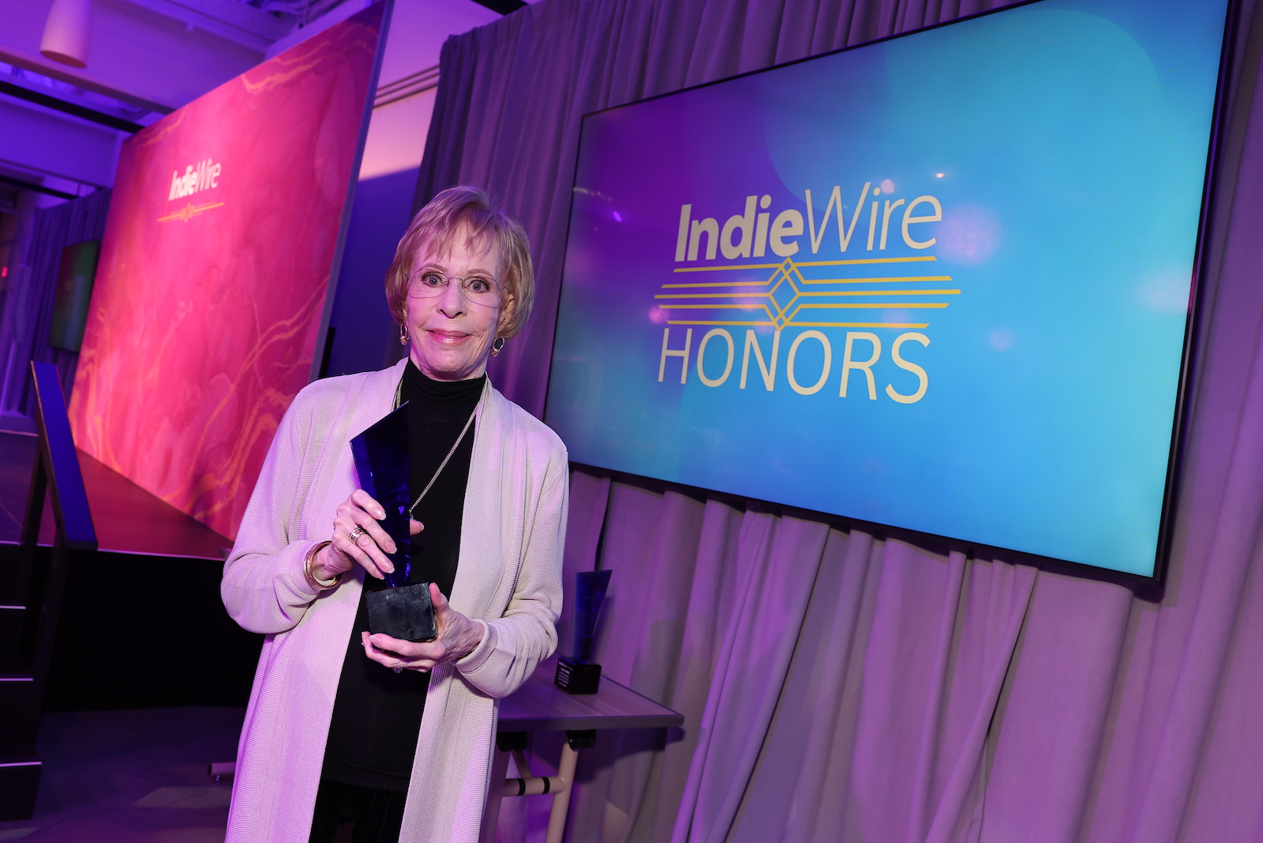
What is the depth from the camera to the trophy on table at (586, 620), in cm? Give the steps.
Edge pixels: (593, 571), (576, 694)
True size across the line of sight ≈ 33.9 cm
Size in pixels = √((593 − 576)² + (694 − 571)²) = 124 px
Focal length ≈ 880 px
Distance = focal length × true size ÷ size in pixels = 880 × 33.9 ÷ 124 = 240.6 cm
